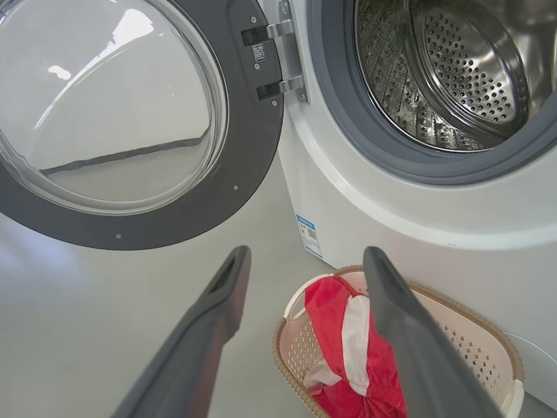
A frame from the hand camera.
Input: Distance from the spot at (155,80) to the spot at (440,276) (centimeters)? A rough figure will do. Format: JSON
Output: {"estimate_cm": 44}
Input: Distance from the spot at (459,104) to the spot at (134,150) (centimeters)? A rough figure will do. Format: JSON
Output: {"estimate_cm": 58}
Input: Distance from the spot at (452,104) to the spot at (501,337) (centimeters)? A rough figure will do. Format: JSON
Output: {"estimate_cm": 44}
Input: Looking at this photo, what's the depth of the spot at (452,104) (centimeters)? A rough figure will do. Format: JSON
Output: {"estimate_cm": 54}
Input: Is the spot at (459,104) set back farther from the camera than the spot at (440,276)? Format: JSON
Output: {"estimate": true}
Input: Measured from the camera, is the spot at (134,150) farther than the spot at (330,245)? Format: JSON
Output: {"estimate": false}
